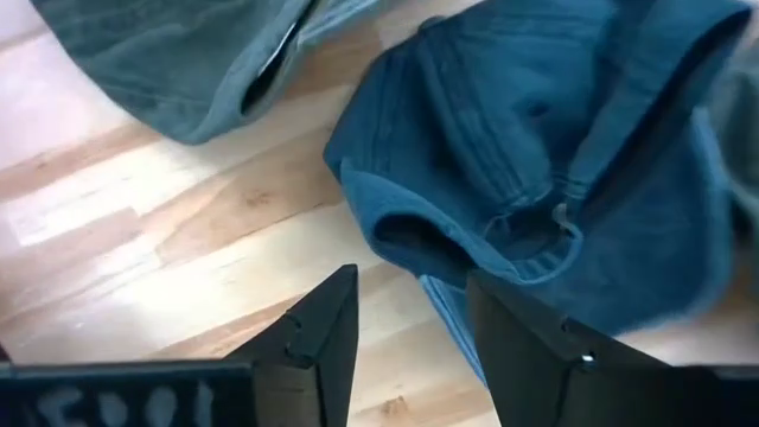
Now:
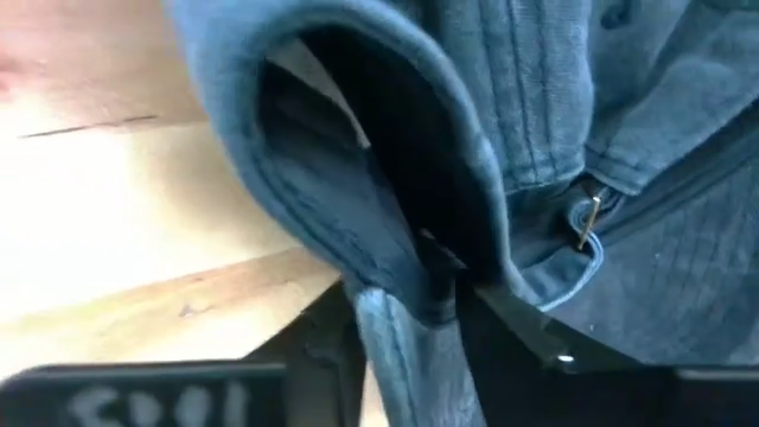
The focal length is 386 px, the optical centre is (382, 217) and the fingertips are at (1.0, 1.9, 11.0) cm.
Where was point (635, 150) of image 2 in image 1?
[576, 173]
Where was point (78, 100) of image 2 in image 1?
[295, 201]
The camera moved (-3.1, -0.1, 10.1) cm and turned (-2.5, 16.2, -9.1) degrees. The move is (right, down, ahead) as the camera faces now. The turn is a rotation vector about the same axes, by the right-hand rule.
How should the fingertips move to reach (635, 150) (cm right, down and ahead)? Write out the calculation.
In image 1: (576, 173)
Lens distortion: small
Without the rotation = (576, 173) rotated by (2.5, -16.2, 9.1) degrees = (460, 181)
Disparity in x = 460 - 635 = -175 px
Pixels from centre = 460 - 382 = 78 px
Depth = (focal length * move right - pixels from centre * move ahead) / disparity = (386 * (-3.1) - 78 * 10.1) / (-175) = (-1196.6 - 787.8) / (-175) = -1984.4 / (-175) = 11.3 cm
Right of the camera = (x - centre x) * depth / focal length = (635 - 382) * 11.3 / 386 = 7.4 cm
Down from the camera = (y - centre y) * depth / focal length = (150 - 217) * 11.3 / 386 = -2.0 cm
Offset = (right, down, depth) - fingertips = (7.4, -2.0, 11.3) - (1.0, 1.9, 11.0) = (6.4, -3.9, 0.3) cm
Is that point where the fingertips would close? no
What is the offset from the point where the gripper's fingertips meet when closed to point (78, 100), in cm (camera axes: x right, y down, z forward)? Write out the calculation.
In image 1: (295, 201)
Lens distortion: small
Without the rotation = (295, 201) rotated by (2.5, -16.2, 9.1) degrees = (175, 157)
Disparity in x = 175 - 78 = 97 px
Pixels from centre = 175 - 382 = -207 px
Depth = (focal length * move right - pixels from centre * move ahead) / disparity = (386 * (-3.1) - (-207) * 10.1) / 97 = (-1196.6 - (-2090.7)) / 97 = 894.1 / 97 = 9.2 cm
Right of the camera: about -7.4 cm
Down from the camera: about -2.8 cm
Offset = (right, down, depth) - fingertips = (-7.4, -2.8, 9.2) - (1.0, 1.9, 11.0) = (-8.4, -4.7, -1.8) cm
Is that point where the fingertips would close? no
